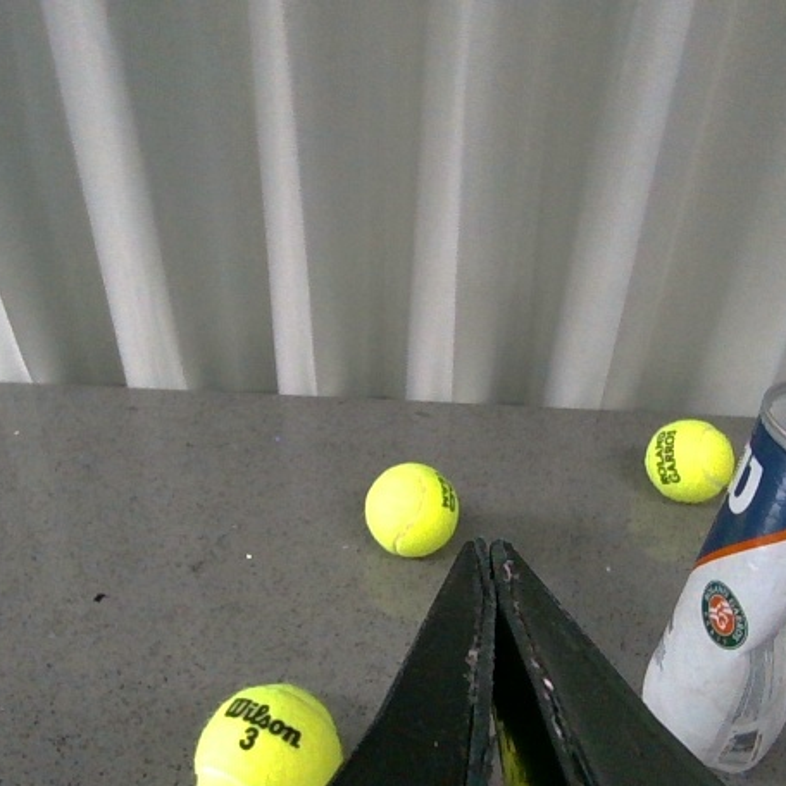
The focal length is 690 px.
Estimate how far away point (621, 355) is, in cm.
68.0
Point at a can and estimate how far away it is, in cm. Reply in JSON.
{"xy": [733, 659], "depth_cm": 31.7}
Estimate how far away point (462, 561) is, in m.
0.094
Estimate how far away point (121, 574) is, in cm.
47.4
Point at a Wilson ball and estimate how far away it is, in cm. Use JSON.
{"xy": [411, 507], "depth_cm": 47.2}
